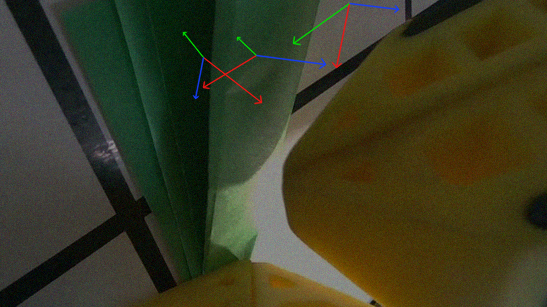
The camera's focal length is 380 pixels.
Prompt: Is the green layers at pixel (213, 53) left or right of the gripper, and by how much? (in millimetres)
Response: Left 6 millimetres.

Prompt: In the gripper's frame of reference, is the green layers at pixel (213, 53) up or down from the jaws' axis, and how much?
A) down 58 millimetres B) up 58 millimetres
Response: B

